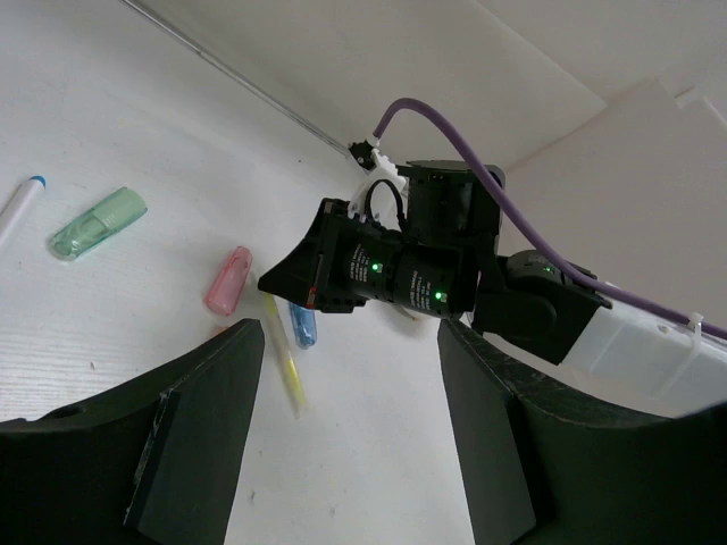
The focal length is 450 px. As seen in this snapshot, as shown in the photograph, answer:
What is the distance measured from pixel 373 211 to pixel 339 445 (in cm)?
23.2

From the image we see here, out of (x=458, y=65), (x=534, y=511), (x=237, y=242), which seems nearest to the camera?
(x=534, y=511)

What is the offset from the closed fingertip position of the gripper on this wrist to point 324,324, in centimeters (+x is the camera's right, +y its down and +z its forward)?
(-4.2, 3.5, 36.0)

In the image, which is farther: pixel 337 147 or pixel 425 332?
pixel 337 147

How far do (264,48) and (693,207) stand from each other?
0.723 m

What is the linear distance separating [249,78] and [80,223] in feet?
1.347

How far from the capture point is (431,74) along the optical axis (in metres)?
0.710

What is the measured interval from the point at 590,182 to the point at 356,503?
0.726 metres

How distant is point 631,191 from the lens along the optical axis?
793 millimetres

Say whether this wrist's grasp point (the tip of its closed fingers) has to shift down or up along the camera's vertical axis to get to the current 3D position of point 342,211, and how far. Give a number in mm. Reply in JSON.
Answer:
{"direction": "up", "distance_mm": 73}

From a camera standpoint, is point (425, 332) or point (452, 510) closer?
point (452, 510)

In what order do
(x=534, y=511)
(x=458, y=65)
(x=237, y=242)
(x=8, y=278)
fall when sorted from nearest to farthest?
(x=534, y=511)
(x=8, y=278)
(x=237, y=242)
(x=458, y=65)

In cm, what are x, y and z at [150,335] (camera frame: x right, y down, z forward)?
(-16.3, 4.3, 33.4)

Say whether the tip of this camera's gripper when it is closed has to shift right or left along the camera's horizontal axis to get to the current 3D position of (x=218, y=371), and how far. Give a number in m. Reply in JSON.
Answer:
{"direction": "left", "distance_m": 0.030}

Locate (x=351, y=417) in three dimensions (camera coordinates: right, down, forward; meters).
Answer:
(-0.016, 0.147, 0.472)

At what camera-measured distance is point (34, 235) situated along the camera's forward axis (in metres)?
0.300

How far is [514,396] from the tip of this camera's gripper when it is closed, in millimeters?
76

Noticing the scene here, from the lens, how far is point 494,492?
88 millimetres

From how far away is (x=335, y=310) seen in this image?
1.309 ft

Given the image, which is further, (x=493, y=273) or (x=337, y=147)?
(x=337, y=147)

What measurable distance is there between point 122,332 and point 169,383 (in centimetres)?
26.6

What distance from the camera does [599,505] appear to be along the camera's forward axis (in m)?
0.055

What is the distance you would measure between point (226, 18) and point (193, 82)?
12.2 centimetres

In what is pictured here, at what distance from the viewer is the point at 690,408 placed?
0.307 meters

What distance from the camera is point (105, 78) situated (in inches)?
16.33

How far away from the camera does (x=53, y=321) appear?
0.286m

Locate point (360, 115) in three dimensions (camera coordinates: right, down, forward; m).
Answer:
(-0.010, -0.281, 0.761)
